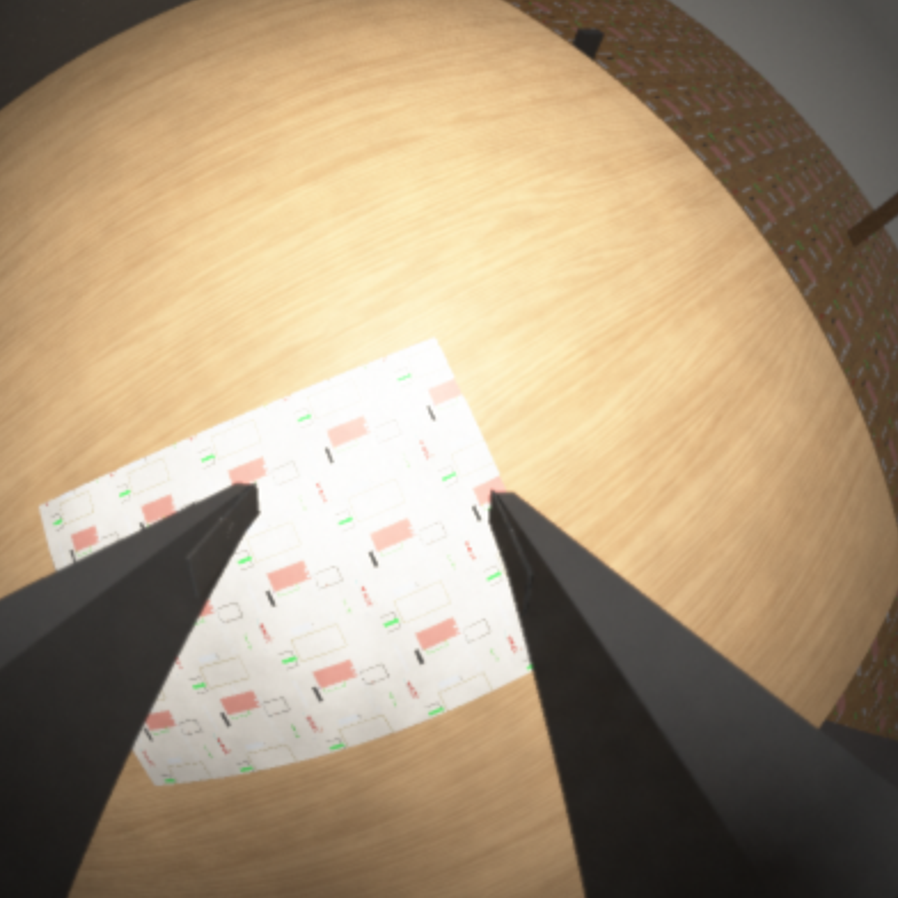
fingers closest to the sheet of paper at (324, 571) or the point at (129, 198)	the sheet of paper
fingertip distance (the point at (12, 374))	32.4cm
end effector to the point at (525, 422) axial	13.7cm
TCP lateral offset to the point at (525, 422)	right 8.0cm
